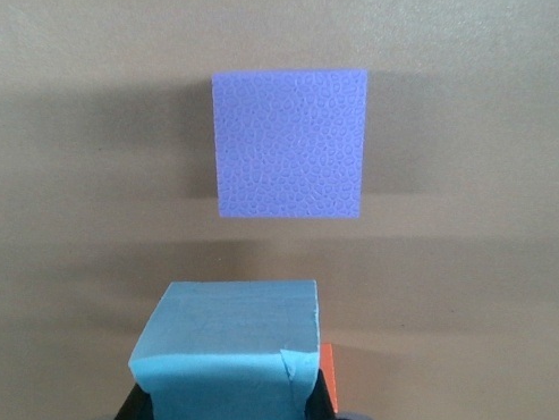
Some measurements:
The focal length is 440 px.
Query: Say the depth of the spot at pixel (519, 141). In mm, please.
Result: 235 mm
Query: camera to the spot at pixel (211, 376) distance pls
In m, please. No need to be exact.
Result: 0.13 m
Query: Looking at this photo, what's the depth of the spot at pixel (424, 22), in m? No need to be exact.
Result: 0.22 m
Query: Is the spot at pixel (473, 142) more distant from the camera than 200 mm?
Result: yes
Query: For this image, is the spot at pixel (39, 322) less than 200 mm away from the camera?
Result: no
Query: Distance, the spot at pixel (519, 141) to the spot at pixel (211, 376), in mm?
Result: 199 mm
